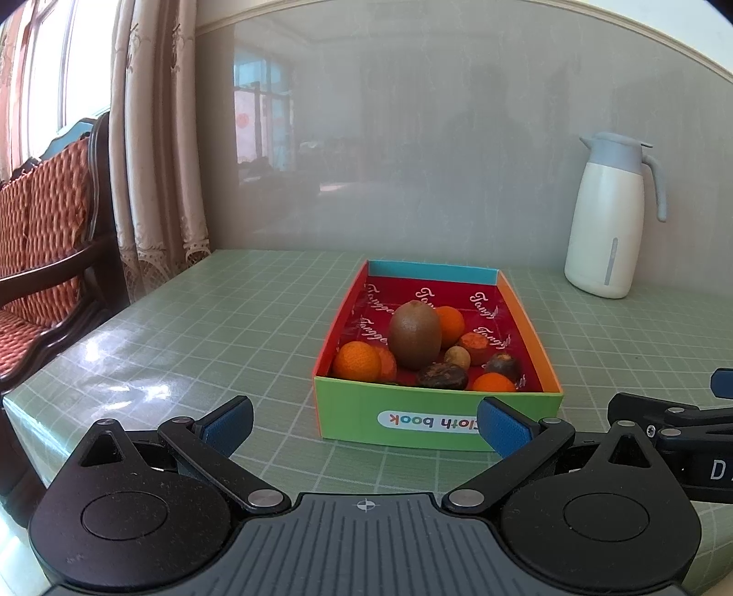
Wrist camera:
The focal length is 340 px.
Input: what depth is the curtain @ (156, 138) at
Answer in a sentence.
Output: The estimated depth of the curtain @ (156, 138) from the camera is 53.2 cm.
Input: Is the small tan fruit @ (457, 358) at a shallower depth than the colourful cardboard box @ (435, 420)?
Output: no
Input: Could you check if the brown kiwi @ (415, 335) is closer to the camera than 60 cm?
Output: yes
